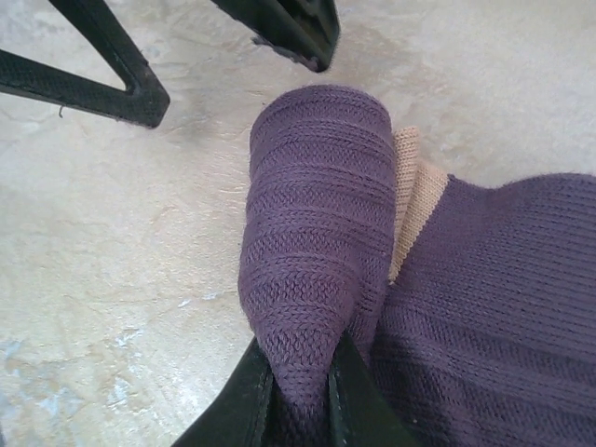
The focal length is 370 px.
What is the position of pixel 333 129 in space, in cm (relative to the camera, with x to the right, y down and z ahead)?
(1.0, -2.3, 9.4)

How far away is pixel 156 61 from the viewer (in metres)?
0.207

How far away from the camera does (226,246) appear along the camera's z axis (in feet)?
0.453

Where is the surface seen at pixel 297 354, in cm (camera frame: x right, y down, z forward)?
(0.0, 2.6, 7.2)

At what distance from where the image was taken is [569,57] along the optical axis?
140 millimetres

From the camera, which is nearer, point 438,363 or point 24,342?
point 438,363

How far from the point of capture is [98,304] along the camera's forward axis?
0.460ft

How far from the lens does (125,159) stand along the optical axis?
0.574 feet

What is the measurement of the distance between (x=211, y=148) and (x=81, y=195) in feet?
0.219

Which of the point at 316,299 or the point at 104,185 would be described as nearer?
the point at 316,299

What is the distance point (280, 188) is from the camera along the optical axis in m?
0.089

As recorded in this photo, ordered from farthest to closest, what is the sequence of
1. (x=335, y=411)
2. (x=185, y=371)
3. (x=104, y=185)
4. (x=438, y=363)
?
(x=104, y=185)
(x=185, y=371)
(x=438, y=363)
(x=335, y=411)

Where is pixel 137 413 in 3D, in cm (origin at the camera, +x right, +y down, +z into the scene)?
(-5.1, 6.2, 11.7)

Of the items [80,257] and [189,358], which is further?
[80,257]

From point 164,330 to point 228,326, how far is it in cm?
2.4

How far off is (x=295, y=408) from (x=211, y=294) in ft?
0.223

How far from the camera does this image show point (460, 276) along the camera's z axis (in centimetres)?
10.7

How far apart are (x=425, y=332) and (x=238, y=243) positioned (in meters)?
0.071

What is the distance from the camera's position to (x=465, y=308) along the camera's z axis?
0.102m

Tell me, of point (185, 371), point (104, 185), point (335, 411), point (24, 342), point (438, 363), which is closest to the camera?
point (335, 411)

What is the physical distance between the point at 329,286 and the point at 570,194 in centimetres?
7.6

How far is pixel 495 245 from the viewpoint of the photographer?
107 mm

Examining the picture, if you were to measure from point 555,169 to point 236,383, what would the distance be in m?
0.121
